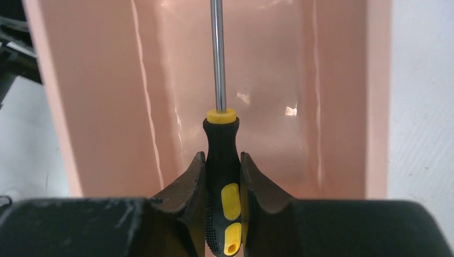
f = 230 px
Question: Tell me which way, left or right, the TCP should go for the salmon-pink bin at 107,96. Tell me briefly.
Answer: left

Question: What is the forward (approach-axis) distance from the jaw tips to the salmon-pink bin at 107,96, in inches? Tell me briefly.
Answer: Approximately 2.8in.

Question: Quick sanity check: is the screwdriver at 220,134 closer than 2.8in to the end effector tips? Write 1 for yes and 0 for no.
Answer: 1

